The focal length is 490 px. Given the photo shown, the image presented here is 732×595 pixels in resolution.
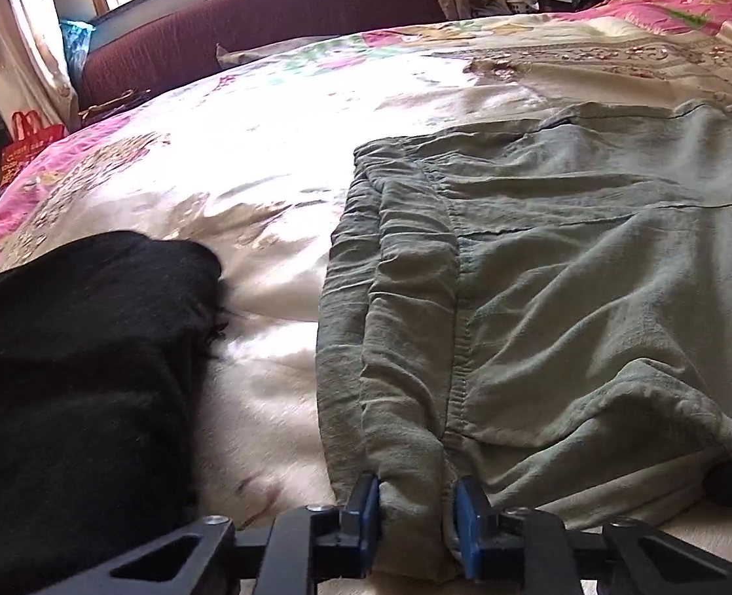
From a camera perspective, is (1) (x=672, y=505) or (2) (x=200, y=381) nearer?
(1) (x=672, y=505)

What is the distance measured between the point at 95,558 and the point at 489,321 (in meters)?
0.175

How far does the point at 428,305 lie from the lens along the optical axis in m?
0.202

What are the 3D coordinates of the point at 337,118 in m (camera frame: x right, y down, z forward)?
(-0.035, -0.204, 0.529)

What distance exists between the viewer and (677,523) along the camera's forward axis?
0.402 feet

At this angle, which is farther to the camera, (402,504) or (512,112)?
(512,112)

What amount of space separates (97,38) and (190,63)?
1.805ft

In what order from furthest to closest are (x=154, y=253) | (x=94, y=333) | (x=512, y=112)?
(x=512, y=112) → (x=154, y=253) → (x=94, y=333)

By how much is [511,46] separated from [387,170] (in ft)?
1.931

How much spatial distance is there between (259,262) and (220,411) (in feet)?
0.366

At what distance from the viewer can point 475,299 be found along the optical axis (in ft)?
0.690

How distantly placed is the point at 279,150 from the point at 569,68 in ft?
1.261

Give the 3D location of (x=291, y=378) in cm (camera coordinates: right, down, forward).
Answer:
(-3.4, 3.6, 21.8)

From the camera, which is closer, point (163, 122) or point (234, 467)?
point (234, 467)

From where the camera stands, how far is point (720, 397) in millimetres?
152

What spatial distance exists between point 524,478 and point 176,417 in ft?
0.466

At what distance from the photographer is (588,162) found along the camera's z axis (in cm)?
31.6

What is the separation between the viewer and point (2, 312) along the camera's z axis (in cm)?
23.5

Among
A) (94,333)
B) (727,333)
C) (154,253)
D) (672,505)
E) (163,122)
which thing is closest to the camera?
(672,505)

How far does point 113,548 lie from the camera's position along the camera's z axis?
0.129 meters

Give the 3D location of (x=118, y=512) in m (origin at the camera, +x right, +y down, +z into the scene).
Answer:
(-0.088, 0.070, 0.142)

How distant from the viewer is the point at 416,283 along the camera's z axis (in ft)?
0.686

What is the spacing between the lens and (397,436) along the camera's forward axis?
0.500ft
